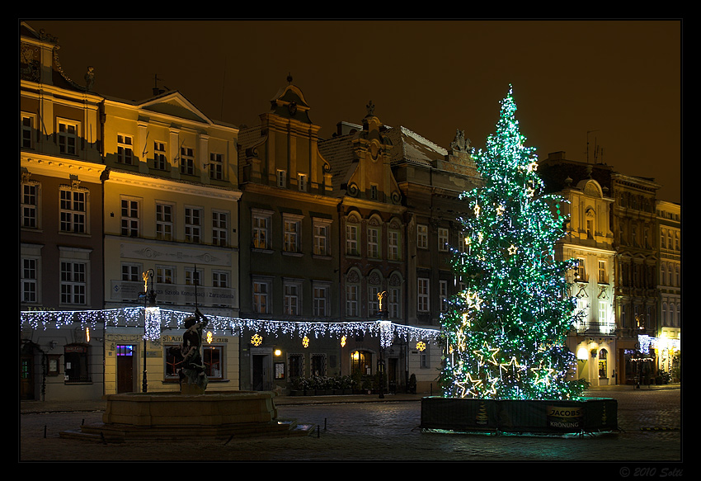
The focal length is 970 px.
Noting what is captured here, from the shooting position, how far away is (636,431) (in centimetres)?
2631

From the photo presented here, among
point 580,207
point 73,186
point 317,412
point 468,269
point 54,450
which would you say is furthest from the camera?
point 580,207

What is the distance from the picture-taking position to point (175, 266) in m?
44.9

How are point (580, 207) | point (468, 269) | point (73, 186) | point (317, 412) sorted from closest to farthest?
point (468, 269), point (317, 412), point (73, 186), point (580, 207)

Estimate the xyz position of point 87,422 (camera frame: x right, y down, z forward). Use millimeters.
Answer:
(-7645, 5305, 28344)

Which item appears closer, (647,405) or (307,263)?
(647,405)

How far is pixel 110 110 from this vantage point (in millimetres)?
43281

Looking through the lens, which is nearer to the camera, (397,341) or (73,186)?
(73,186)

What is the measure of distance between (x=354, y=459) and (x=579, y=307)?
5012cm

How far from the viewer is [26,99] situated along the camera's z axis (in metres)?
40.6

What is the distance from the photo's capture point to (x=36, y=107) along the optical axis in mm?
40812

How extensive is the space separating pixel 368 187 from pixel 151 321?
16.7 metres

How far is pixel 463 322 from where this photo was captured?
2748 centimetres

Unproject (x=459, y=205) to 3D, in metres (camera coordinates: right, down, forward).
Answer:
(6.68, -2.17, 59.50)

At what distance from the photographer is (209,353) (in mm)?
46125

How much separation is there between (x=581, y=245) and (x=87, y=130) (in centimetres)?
3767

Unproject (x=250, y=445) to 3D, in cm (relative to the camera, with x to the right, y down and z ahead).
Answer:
(-223, 455, 2164)

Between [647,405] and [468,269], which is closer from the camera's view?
[468,269]

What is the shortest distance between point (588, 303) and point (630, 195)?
10.3m

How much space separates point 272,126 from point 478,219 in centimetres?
2374

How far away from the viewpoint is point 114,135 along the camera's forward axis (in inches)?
1703

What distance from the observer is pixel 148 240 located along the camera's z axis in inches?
1727

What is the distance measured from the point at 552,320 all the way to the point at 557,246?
38608 millimetres
